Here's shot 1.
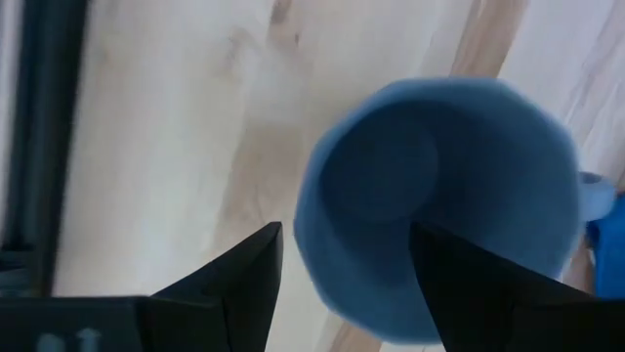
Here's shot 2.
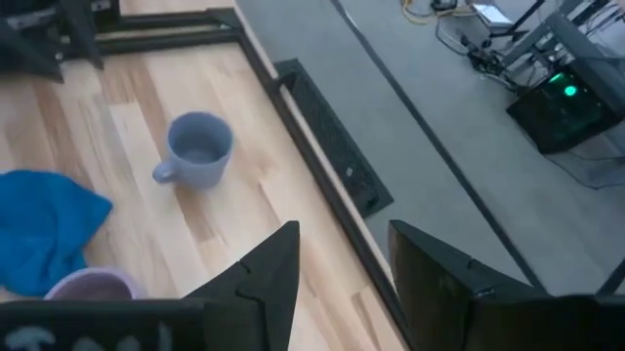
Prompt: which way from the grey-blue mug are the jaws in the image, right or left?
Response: right

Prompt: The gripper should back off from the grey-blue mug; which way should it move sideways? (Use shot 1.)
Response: left

